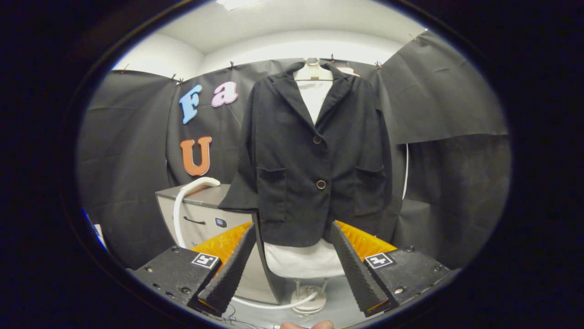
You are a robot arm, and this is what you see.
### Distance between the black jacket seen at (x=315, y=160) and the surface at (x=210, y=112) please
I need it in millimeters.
It comes to 905 millimeters.

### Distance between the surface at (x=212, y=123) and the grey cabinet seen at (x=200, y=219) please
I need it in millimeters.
It comes to 741 millimeters.

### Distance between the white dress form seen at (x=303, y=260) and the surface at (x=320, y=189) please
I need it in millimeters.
It comes to 273 millimeters.

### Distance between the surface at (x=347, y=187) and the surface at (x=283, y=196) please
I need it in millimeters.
It comes to 164 millimeters.

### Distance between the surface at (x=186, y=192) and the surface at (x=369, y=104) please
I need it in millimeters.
It comes to 738 millimeters.

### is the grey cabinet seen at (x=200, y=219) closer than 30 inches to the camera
Yes.

